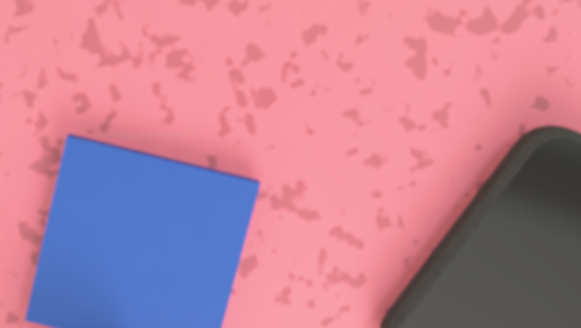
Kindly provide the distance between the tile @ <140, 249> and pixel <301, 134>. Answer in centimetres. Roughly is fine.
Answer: 5 centimetres or so.
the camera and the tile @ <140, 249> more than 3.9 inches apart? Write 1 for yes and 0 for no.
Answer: 1
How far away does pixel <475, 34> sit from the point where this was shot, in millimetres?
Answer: Approximately 198 millimetres.
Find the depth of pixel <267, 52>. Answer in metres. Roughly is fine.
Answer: Pixel <267, 52> sits about 0.19 metres away.
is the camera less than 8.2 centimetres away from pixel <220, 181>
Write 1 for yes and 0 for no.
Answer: 0
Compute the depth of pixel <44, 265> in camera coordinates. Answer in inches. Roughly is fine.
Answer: That's 8 inches.
